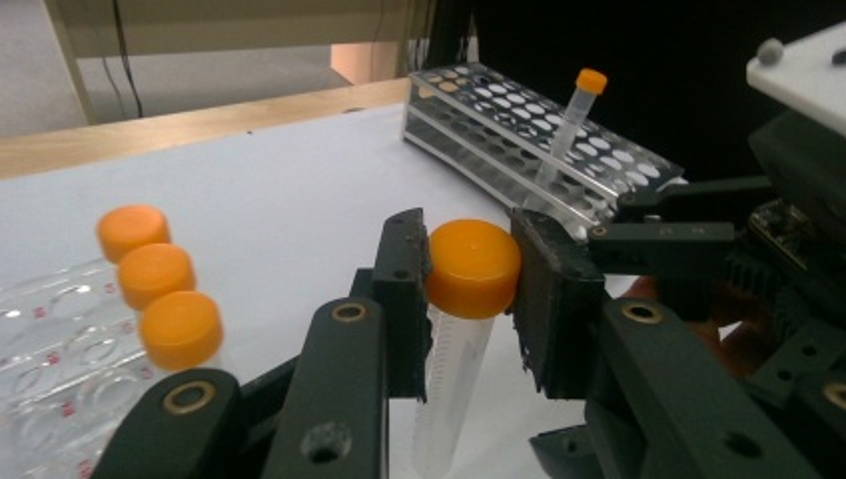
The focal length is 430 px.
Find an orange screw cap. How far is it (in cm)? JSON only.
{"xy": [471, 282], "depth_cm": 9.3}
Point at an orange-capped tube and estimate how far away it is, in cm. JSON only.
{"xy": [156, 268], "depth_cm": 13.4}
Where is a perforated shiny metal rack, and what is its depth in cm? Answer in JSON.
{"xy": [495, 124], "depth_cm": 37.1}
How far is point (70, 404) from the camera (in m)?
0.149
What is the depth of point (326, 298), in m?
0.290
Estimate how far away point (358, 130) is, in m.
0.467
